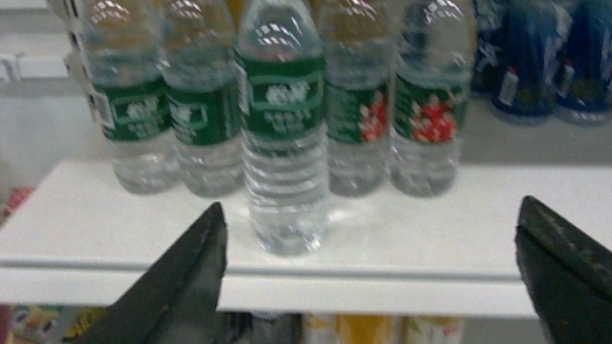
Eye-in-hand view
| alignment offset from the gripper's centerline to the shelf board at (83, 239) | left: 21.7 cm and down: 22.3 cm |
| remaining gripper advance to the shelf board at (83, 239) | 20.6 cm |
